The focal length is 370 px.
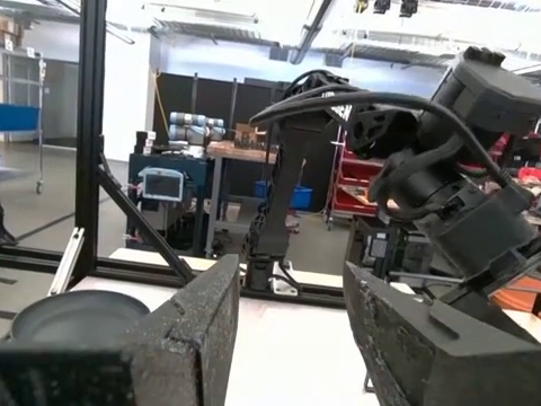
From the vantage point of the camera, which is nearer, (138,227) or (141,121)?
(138,227)

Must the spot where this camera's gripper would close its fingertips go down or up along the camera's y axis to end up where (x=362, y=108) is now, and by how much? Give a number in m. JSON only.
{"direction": "up", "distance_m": 0.113}

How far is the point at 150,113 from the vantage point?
181.43 inches

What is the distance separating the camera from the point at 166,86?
4362 mm

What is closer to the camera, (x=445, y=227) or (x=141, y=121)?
(x=445, y=227)

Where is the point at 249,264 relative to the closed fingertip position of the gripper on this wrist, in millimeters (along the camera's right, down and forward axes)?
(-47, 105, 630)

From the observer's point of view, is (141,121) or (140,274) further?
(141,121)

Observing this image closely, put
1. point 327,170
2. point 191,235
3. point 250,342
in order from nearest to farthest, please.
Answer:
point 250,342 → point 191,235 → point 327,170

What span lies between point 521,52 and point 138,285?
208.20 inches

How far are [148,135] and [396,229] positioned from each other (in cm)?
208.1

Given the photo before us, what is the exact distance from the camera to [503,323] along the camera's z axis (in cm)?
27.6

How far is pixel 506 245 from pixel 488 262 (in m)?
0.02

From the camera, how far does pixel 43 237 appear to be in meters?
2.78

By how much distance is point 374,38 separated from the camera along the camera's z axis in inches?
183.43

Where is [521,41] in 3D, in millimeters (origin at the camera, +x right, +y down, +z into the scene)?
(2900, -1876, 4388)

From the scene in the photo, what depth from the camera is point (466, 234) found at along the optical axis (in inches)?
11.13

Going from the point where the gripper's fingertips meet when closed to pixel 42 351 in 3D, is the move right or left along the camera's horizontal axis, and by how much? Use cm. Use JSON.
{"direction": "left", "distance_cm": 2.7}

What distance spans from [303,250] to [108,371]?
3444 millimetres

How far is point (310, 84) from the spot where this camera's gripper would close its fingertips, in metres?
0.45

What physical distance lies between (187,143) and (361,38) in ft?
10.13

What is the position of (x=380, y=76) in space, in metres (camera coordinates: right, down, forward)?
(1.416, -1.643, 4.821)

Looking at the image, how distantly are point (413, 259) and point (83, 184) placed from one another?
2869 mm

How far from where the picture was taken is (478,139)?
0.932 feet

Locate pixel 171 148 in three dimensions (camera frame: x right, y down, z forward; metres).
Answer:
(-0.739, -0.408, 2.698)

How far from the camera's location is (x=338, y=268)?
317.3 centimetres

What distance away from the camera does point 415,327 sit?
6.7 centimetres

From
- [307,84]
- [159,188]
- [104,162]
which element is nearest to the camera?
[307,84]
